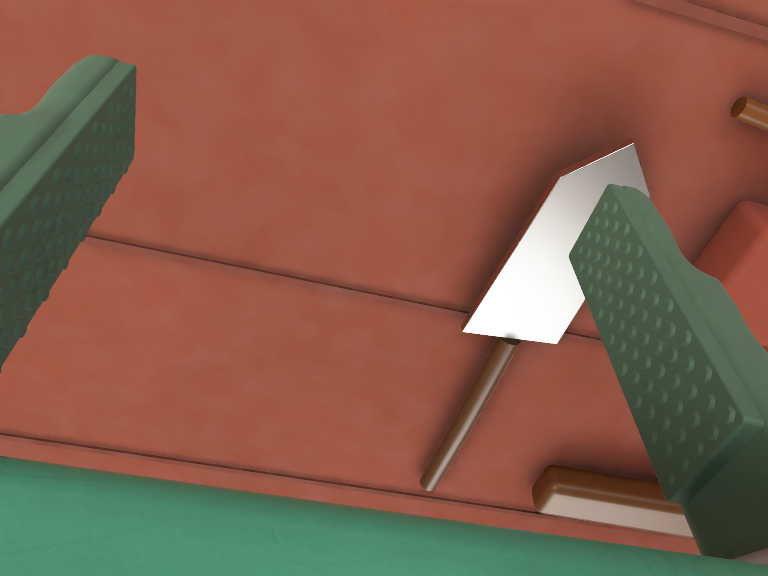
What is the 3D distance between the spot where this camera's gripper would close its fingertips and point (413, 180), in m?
0.377

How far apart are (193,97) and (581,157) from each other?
0.990 feet

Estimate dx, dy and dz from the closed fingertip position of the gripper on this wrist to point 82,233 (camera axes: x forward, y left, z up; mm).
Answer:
(-31, 52, -17)

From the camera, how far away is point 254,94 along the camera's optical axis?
0.469 meters

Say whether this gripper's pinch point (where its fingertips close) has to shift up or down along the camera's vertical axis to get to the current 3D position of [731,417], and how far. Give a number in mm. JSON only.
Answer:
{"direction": "down", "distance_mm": 46}

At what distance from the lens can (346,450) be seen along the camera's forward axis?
0.736 metres

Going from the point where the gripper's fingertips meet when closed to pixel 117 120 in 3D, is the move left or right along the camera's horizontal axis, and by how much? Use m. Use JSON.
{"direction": "left", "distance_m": 0.050}

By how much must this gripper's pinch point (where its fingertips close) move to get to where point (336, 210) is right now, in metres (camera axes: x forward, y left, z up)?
(0.388, 0.038, 0.038)

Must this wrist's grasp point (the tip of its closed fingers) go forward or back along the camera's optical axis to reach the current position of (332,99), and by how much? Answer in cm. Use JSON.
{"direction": "forward", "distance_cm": 32.8}

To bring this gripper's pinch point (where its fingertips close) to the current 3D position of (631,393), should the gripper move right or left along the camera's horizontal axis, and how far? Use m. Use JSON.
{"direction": "right", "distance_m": 0.049}

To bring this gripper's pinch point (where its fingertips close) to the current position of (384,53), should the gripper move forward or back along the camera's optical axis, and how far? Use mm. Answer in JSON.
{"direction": "forward", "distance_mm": 307}

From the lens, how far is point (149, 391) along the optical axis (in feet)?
2.196

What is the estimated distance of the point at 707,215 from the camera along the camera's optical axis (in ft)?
1.768

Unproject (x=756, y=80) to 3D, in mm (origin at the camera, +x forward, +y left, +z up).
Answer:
(466, -273, 152)

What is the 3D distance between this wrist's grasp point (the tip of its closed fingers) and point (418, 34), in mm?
336

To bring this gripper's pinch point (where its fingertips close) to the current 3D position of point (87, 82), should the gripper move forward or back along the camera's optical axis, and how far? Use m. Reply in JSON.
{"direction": "back", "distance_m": 0.028}

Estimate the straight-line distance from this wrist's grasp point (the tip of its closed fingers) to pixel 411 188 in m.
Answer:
0.381

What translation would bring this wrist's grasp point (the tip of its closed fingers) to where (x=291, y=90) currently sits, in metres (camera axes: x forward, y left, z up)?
(0.323, 0.066, 0.119)

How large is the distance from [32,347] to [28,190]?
62.0 centimetres

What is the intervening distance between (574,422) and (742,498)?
2.118ft
